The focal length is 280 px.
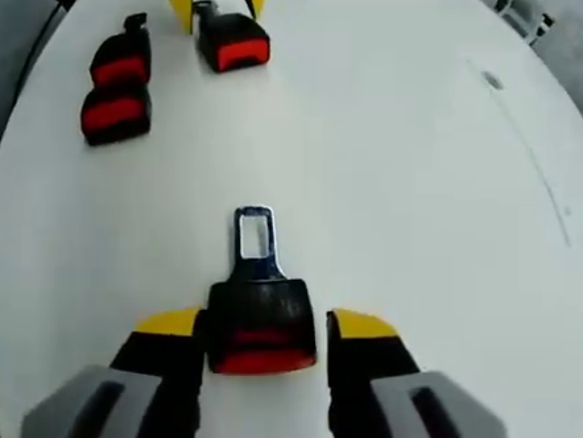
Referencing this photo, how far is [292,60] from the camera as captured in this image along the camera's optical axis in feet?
0.737

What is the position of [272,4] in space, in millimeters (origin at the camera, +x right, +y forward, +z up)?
(-14, 270, 262)

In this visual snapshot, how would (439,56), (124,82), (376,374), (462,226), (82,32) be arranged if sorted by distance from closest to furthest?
(376,374), (124,82), (462,226), (82,32), (439,56)

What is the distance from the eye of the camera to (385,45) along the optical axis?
265mm

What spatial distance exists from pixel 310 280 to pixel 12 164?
0.825 ft

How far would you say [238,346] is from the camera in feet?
0.362

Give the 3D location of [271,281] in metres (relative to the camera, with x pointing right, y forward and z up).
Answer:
(-0.009, 0.126, -0.029)

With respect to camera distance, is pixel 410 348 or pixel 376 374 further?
pixel 410 348

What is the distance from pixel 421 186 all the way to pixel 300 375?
5.92 inches

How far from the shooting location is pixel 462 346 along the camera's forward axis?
150mm

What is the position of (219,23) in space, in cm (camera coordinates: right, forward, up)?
(-5.8, 19.5, 17.2)

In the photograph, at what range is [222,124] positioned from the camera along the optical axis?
0.604ft

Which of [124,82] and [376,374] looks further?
[124,82]

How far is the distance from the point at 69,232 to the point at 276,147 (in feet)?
0.493

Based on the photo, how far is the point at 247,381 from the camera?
12.7cm

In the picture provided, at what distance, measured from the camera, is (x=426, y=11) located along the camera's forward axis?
36.0 cm

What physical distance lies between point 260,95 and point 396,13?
308 millimetres

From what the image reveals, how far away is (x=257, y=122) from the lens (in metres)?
0.189

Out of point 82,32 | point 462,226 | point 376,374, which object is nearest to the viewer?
point 376,374

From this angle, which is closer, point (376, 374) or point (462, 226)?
point (376, 374)

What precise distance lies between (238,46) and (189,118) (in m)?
0.071

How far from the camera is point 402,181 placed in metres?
0.190

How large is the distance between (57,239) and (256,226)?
0.430 feet
